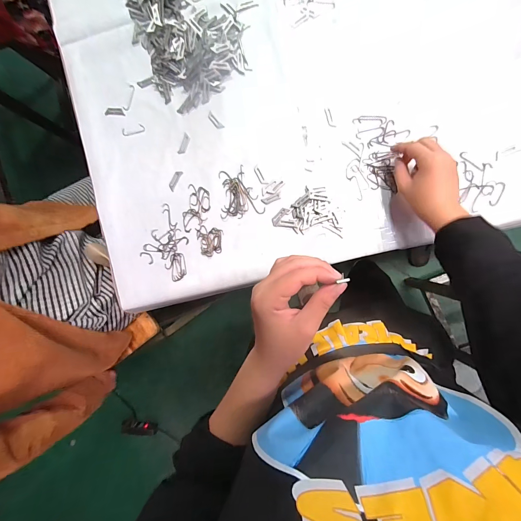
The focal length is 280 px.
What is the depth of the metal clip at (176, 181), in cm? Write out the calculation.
Edges: (182, 171), (171, 191)
Actual size ~ 3.8 cm
Apparent size = sqrt((182 - 171)**2 + (191 - 171)**2) = 23 px
Depth = focal length * actual size / apparent size = 280 * 3.8 / 23 = 46.3 cm
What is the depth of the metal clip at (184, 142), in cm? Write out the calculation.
Edges: (187, 133), (179, 154)
Actual size ~ 3.7 cm
Apparent size = sqrt((187 - 179)**2 + (154 - 133)**2) = 22 px
Depth = focal length * actual size / apparent size = 280 * 3.7 / 22 = 47.1 cm
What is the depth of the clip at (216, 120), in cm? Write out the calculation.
Edges: (208, 112), (223, 128)
Actual size ~ 3.6 cm
Apparent size = sqrt((223 - 208)**2 + (128 - 112)**2) = 22 px
Depth = focal length * actual size / apparent size = 280 * 3.6 / 22 = 45.8 cm
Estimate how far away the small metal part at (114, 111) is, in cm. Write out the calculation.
Edges: (104, 112), (124, 113)
Actual size ~ 3.5 cm
Apparent size = sqrt((124 - 104)**2 + (113 - 112)**2) = 20 px
Depth = focal length * actual size / apparent size = 280 * 3.5 / 20 = 49.0 cm
